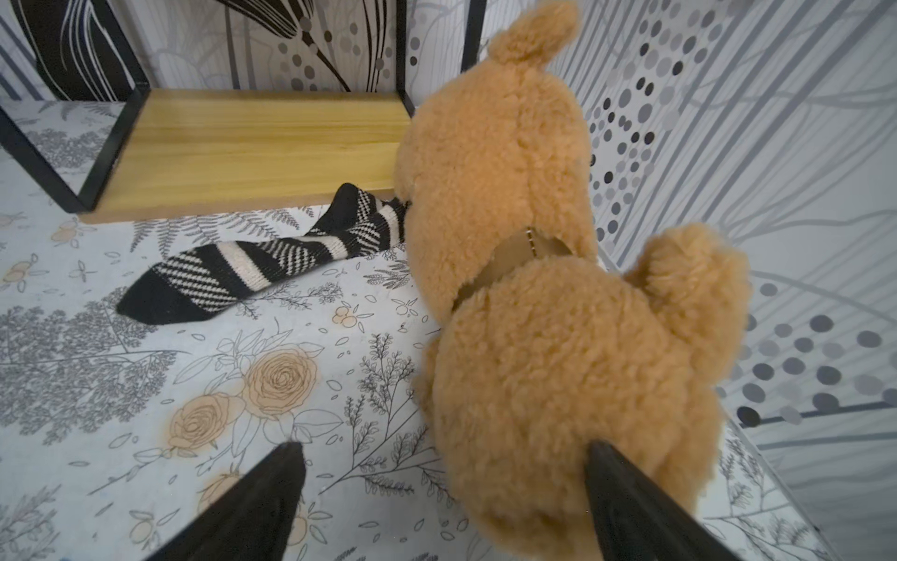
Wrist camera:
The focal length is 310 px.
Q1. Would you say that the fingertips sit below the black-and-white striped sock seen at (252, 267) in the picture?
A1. Yes.

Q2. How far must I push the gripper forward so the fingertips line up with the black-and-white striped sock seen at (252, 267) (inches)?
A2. About 4.7 in, forward only.

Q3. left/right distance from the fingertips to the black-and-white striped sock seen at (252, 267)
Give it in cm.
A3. Looks like 12.4 cm to the left.

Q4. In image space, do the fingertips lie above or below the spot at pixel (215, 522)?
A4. The fingertips appear above the spot at pixel (215, 522) in the photo.

